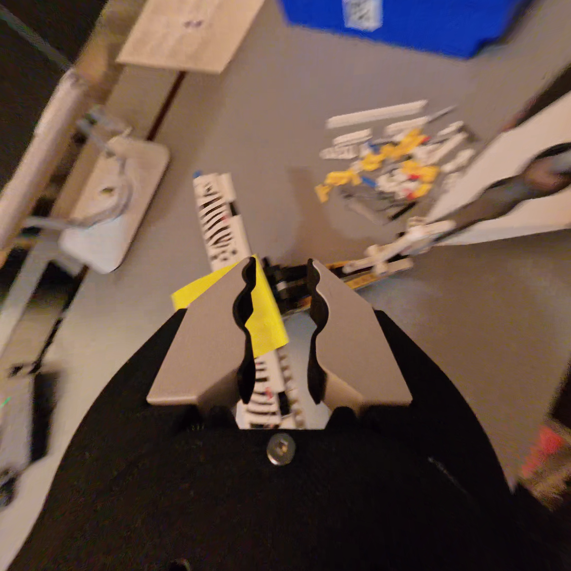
| far object pixel [340, 538] vs pixel [444, 261] | pixel [444, 261] |
| pixel [416, 42] depth value | 0.274m |
| distance between pixel [546, 89] and pixel [491, 435] | 0.243m |
| pixel [426, 63]/pixel [546, 89] closer to camera | pixel [546, 89] |
